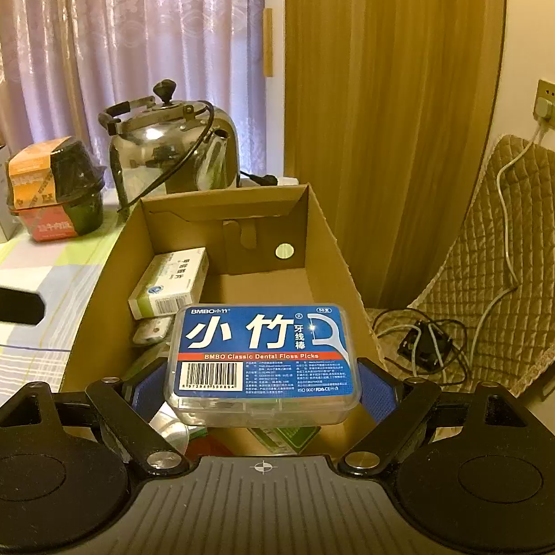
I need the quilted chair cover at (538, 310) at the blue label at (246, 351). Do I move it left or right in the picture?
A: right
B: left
B

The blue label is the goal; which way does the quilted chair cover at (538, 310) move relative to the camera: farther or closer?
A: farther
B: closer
B

